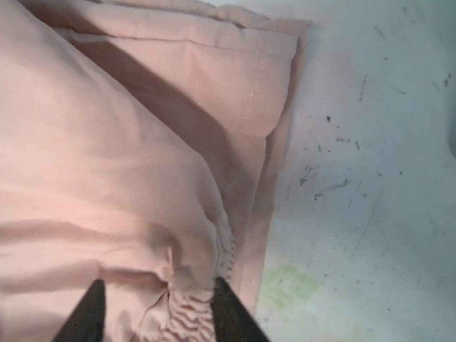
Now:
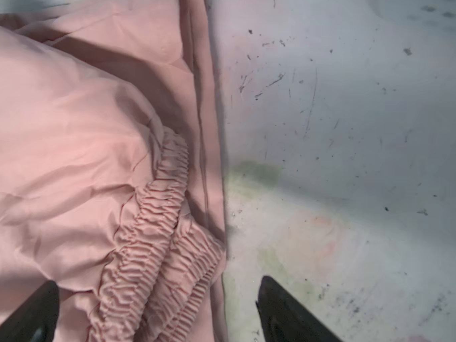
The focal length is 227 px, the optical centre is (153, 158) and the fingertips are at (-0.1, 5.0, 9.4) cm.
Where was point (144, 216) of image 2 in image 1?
[173, 329]
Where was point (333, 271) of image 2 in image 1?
out of view
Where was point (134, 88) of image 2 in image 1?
[206, 167]
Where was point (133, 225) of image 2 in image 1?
[156, 339]
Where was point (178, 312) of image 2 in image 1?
out of view
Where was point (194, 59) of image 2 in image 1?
[270, 137]
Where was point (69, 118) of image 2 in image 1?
[104, 186]
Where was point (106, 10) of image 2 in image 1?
[180, 31]
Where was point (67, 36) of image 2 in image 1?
[106, 40]
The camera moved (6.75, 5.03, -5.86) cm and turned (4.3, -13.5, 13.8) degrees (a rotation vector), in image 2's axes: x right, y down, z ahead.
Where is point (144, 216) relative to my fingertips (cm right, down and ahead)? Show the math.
Same point in image 1: (173, 329)
Lens distortion: small
Without the rotation = (173, 329) rotated by (-4.3, 13.5, -13.8) degrees = (281, 354)
Shift in y = 354 − 216 = 138 px
Pixels from centre = 354 − 158 = 196 px
Depth = (focal length × move down − pixels from centre × move ahead) ÷ shift = (227 × 5.03 − 196 × (-5.86)) ÷ 138 = (1141.81 − (-1148.56)) ÷ 138 = 2290.37 ÷ 138 = 16.6 cm
Right of the camera ≈ -0.7 cm
Down from the camera ≈ 4.0 cm
From the fingertips = (right, down, depth) − fingertips = (-0.7, 4.0, 16.6) − (-0.1, 5.0, 9.4) = (-0.6, -1.0, 7.2) cm
Between the fingers? no
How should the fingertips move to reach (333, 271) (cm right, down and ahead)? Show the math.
Same point in image 1: out of view, so can't triangulate
Depth by eye ≈ 16.6 cm
Right of the camera ≈ 13.1 cm
Down from the camera ≈ 7.7 cm
From the fingertips = (right, down, depth) − fingertips = (13.1, 7.7, 16.6) − (-0.1, 5.0, 9.4) = (13.2, 2.7, 7.2) cm
Between the fingers? no
